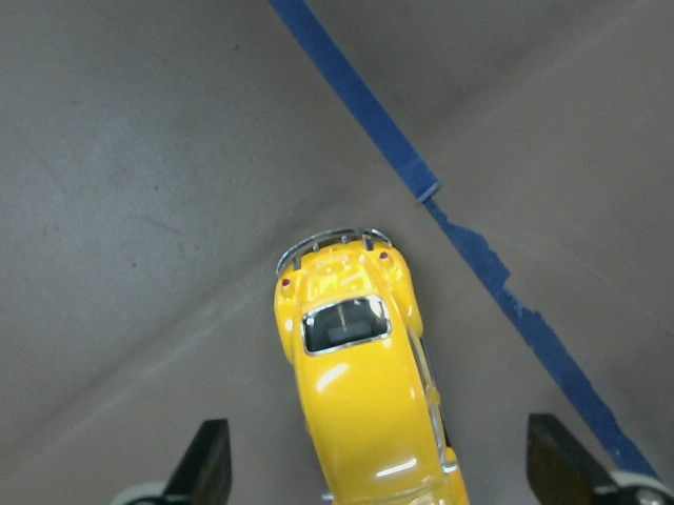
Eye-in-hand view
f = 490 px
The gripper should point straight at the yellow beetle car at (350, 323). How far must it move in each in-plane direction? Report lengths in cm. Roughly is fine. Count left and up as positive. [+1, +4]
